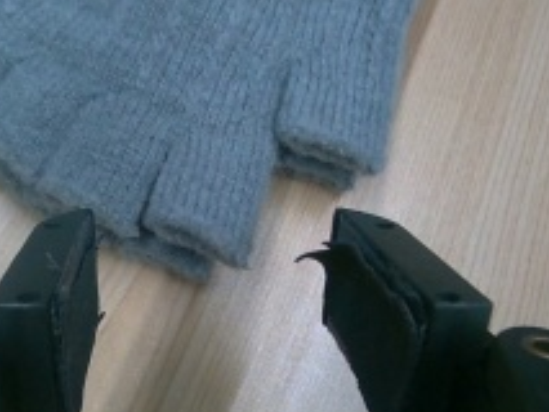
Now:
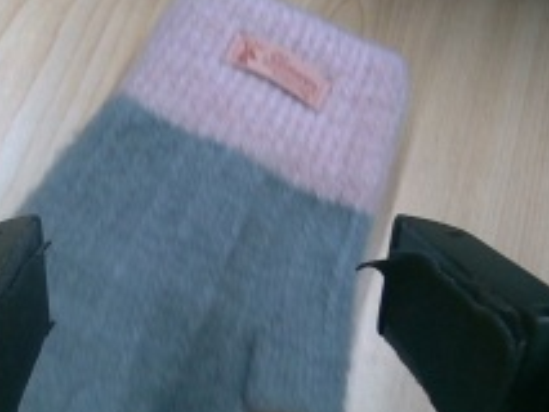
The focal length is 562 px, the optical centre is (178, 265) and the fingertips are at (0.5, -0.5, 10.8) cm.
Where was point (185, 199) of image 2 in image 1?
out of view
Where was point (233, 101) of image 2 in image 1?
out of view
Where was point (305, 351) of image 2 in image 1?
[345, 88]
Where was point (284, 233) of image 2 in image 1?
out of view
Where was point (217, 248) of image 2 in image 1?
out of view
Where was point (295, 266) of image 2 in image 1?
[337, 4]
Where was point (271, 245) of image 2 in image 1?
out of view
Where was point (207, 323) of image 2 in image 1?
[236, 40]
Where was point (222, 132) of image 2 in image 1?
out of view
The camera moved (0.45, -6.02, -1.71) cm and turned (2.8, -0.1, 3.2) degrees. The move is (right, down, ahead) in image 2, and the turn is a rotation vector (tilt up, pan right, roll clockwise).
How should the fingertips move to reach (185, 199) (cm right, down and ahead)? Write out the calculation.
Same point in image 1: out of view, so can't triangulate
Depth by eye ≈ 16.0 cm
Right of the camera = (x - centre x) * depth / focal length = (185 - 178) * 16.0 / 562 = 0.2 cm
Down from the camera = (y - centre y) * depth / focal length = (199 - 265) * 16.0 / 562 = -1.9 cm
Offset = (right, down, depth) - fingertips = (0.2, -1.9, 16.0) - (0.5, -0.5, 10.8) = (-0.3, -1.4, 5.2) cm
Between the fingers? no
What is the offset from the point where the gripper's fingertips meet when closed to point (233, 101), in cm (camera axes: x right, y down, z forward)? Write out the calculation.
Same point in image 1: out of view, so can't triangulate
Depth by eye ≈ 15.9 cm
Right of the camera = (x - centre x) * depth / focal length = (233 - 178) * 15.9 / 562 = 1.6 cm
Down from the camera = (y - centre y) * depth / focal length = (101 - 265) * 15.9 / 562 = -4.6 cm
Offset = (right, down, depth) - fingertips = (1.6, -4.6, 15.9) - (0.5, -0.5, 10.8) = (1.1, -4.1, 5.1) cm
Between the fingers? no
